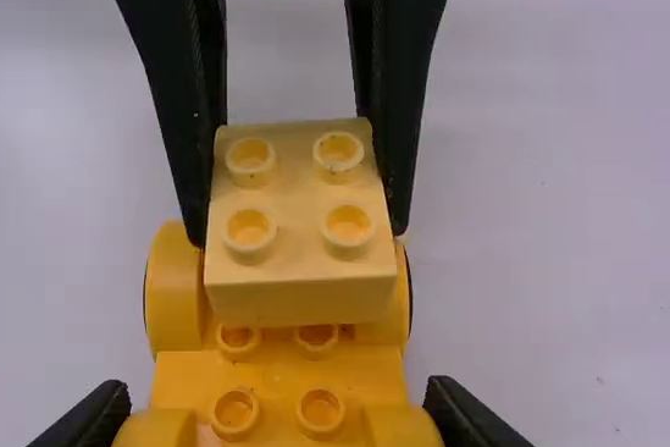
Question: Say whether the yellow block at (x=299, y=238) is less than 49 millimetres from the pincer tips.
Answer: Yep.

